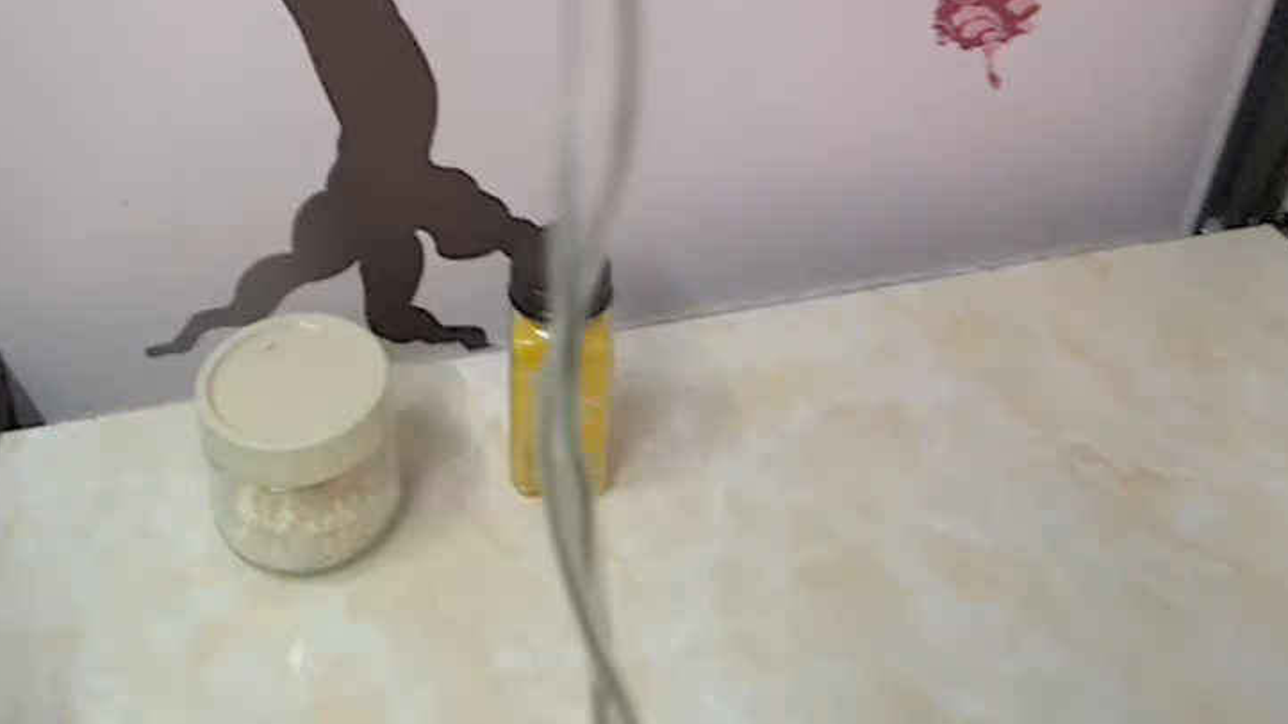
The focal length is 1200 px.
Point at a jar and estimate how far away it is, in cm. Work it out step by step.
Position in the image: (297, 419)
Edge pixels: (206, 455), (392, 433)
Size in the image = sqrt((392 - 206)^2 + (455 - 433)^2) = 187 px
True size: about 7.7 cm
Distance = focal length * true size / size in the image = 1200 * 7.7 / 187 = 49.4 cm
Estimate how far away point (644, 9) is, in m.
0.615
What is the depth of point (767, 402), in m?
0.595
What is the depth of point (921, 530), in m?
0.525
